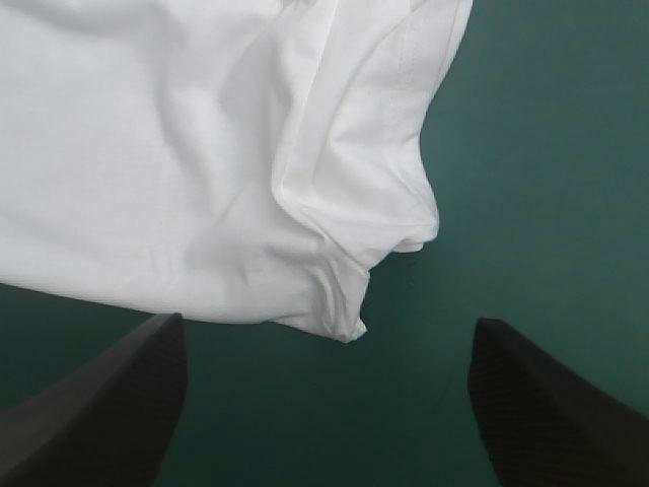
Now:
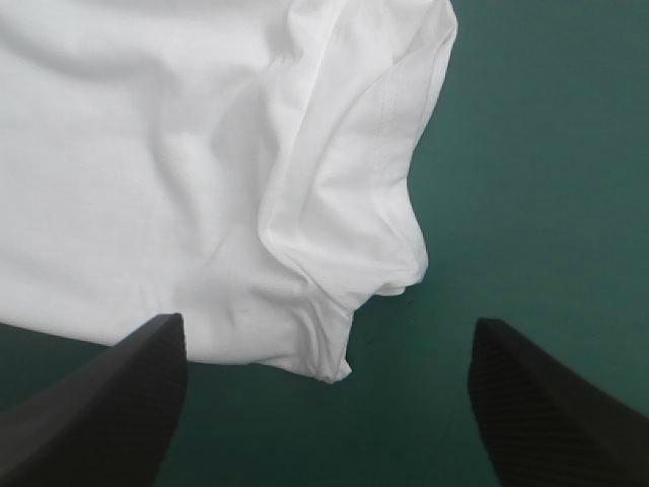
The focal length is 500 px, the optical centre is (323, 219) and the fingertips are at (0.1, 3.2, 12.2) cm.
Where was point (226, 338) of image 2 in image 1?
[240, 297]
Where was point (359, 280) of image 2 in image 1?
[377, 236]
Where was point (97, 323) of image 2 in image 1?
[107, 284]
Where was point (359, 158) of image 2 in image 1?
[375, 112]
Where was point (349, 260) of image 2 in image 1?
[364, 217]
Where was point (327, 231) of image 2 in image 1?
[341, 188]
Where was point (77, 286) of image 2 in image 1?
[85, 247]
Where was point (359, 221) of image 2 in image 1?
[374, 177]
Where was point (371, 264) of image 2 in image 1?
[388, 220]
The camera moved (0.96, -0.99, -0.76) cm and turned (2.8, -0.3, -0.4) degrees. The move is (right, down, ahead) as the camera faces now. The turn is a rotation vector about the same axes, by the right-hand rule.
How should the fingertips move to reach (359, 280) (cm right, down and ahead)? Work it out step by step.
Same point in image 1: (377, 236)
Lens distortion: small
With the camera's turn undone = (377, 236) rotated by (-2.8, 0.3, 0.4) degrees = (380, 261)
Disparity in x = 380 - 359 = 21 px
Pixels from centre = 380 - 323 = 57 px
Depth = (focal length * move right - pixels from centre * move ahead) / disparity = (500 * 0.96 - 57 * (-0.76)) / 21 = (480 - (-43.32)) / 21 = 523.32 / 21 = 24.9 cm
Right of the camera = (x - centre x) * depth / focal length = (359 - 323) * 24.9 / 500 = 1.8 cm
Down from the camera = (y - centre y) * depth / focal length = (280 - 219) * 24.9 / 500 = 3.0 cm
Offset = (right, down, depth) - fingertips = (1.8, 3.0, 24.9) - (0.1, 3.2, 12.2) = (1.7, -0.2, 12.7) cm
Between the fingers? no
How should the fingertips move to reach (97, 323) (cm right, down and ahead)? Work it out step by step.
Same point in image 1: (107, 284)
Lens distortion: small, but the parallax is too slight for a reliable depth
Depth ≈ 27.7 cm
Right of the camera = (x - centre x) * depth / focal length = (97 - 323) * 27.7 / 500 = -12.5 cm
Down from the camera = (y - centre y) * depth / focal length = (323 - 219) * 27.7 / 500 = 5.8 cm
Offset = (right, down, depth) - fingertips = (-12.5, 5.8, 27.7) - (0.1, 3.2, 12.2) = (-12.6, 2.6, 15.5) cm
Between the fingers? no
